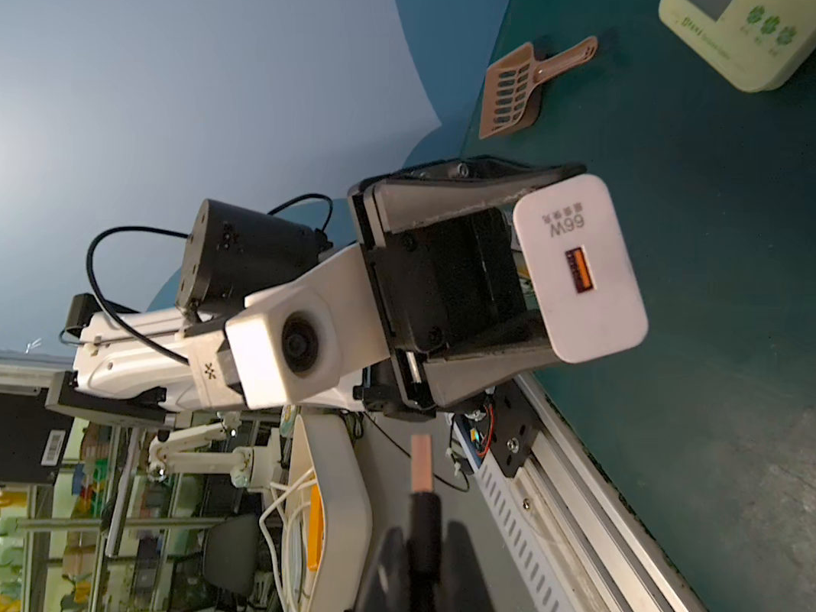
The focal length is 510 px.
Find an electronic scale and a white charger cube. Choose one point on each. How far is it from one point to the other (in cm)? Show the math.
Electronic scale: at (752, 21), depth ≈ 32.8 cm
White charger cube: at (568, 231), depth ≈ 14.0 cm
Gap across the image ≈ 22.3 cm
Depth gap = 32.8 − 14.0 = 18.8 cm
Total distance = √(gap across the image² + depth gap²) = √(22.3² + 18.8²) = 29.2 cm
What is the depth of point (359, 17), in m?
0.687
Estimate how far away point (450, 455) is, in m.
0.616
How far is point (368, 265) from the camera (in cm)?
21.2
